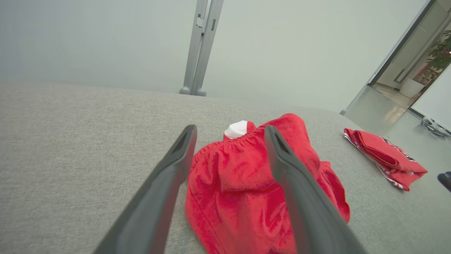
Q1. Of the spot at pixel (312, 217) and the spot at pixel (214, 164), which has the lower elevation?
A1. the spot at pixel (214, 164)

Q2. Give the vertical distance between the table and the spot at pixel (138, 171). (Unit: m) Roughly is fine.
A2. approx. 0.00 meters

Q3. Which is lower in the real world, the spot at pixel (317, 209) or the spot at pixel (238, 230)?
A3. the spot at pixel (238, 230)

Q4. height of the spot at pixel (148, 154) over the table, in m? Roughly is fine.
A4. approx. 0.00 meters

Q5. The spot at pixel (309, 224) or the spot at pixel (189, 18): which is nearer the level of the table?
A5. the spot at pixel (189, 18)

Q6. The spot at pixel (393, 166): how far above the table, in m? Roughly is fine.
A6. approx. 0.03 meters

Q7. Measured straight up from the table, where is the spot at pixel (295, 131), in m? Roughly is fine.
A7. approx. 0.11 meters

